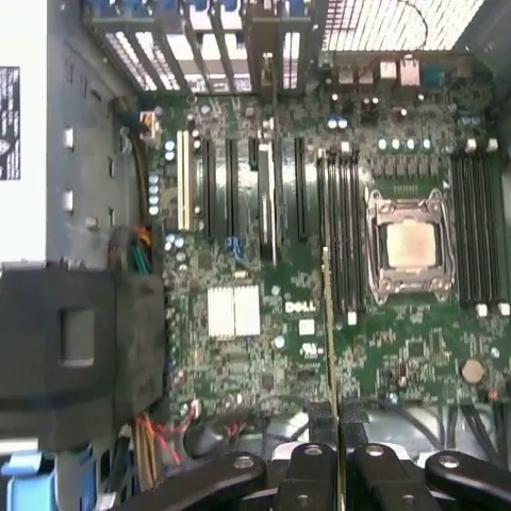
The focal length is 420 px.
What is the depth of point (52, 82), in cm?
23.6
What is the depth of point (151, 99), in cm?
37.7
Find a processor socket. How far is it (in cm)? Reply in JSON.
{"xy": [411, 260], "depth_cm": 37.4}
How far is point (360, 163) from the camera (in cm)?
38.5
